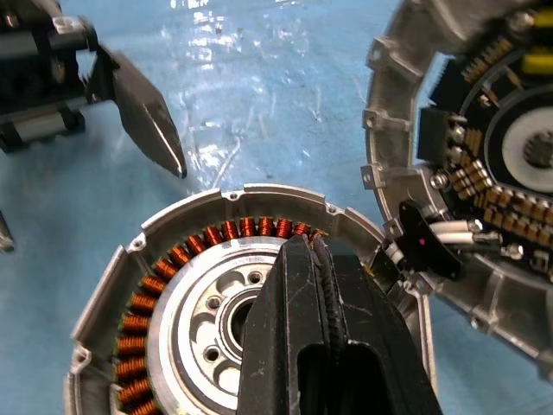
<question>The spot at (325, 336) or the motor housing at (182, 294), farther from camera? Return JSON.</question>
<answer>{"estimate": "motor housing at (182, 294)"}</answer>
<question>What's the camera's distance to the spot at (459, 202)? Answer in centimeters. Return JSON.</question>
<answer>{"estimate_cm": 8.8}</answer>
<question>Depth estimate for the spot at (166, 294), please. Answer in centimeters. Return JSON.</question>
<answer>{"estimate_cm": 10.4}</answer>
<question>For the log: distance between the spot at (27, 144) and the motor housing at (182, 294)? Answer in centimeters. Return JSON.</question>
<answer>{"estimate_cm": 11.1}</answer>
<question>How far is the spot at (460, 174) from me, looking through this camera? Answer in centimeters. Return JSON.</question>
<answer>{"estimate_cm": 8.5}</answer>
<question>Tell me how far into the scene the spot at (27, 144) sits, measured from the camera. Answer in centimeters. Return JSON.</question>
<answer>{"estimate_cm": 15.2}</answer>
